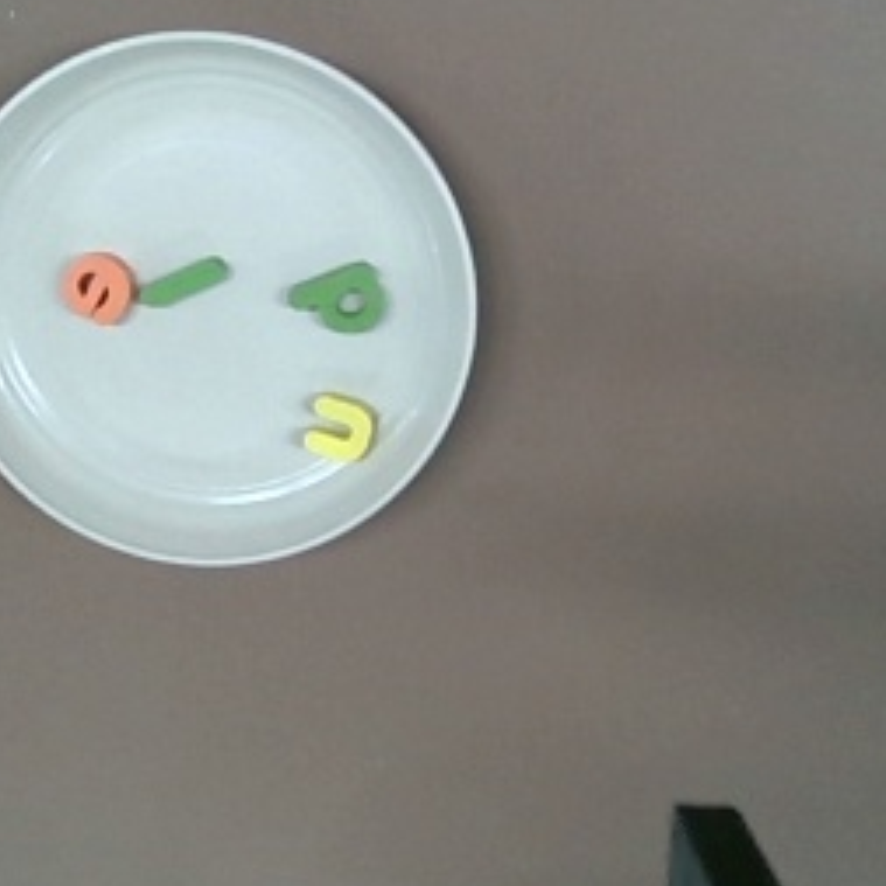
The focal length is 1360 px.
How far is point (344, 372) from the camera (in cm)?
51.3
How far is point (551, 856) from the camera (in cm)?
56.7
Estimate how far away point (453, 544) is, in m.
0.54
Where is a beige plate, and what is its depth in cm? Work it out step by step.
Location: (120, 162)
Opposite edges: (203, 33), (203, 565)
Apparent span = 565 − 33 = 532 px
Actual span ≈ 20.0 cm
Distance = focal length × actual span / apparent span = 1360 × 20.0 / 532 = 51.1 cm
